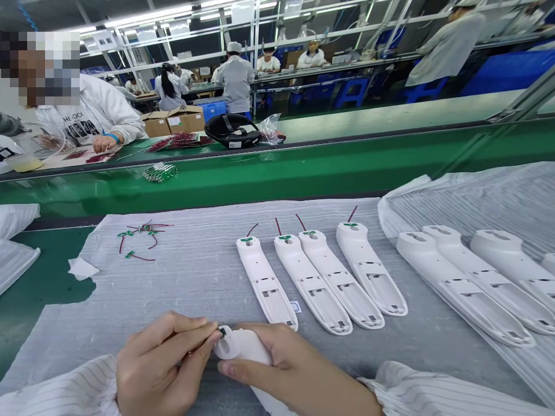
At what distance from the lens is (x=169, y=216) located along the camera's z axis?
1.054 feet

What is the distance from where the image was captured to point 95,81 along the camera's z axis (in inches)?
19.98

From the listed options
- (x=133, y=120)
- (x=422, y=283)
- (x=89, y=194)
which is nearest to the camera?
(x=422, y=283)

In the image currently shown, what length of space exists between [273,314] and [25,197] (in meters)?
1.227

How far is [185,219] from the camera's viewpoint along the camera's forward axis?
12.71 inches

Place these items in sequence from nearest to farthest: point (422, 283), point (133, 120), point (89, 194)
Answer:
point (422, 283)
point (89, 194)
point (133, 120)

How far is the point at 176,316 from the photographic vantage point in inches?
5.11

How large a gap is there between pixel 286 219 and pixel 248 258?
0.407 feet

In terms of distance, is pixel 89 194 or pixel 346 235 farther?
pixel 89 194

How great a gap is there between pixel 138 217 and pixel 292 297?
12.54 inches

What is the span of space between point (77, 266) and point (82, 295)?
60mm

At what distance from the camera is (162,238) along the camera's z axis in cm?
28.4

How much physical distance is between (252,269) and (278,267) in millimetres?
39

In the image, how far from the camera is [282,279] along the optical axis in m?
0.270

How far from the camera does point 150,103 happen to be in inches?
105.70

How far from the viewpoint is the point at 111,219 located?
0.926ft

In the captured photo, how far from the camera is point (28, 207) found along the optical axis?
0.767 ft

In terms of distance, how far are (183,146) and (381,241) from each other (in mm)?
664

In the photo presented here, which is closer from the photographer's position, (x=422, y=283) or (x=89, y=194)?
(x=422, y=283)

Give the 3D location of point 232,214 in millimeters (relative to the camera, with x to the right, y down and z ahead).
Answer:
(-82, 17, 342)

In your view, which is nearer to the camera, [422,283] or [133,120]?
[422,283]

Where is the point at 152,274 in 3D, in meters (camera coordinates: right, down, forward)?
(-0.181, 0.136, 0.232)

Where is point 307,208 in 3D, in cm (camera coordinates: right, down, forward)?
(4.9, 0.0, 38.0)
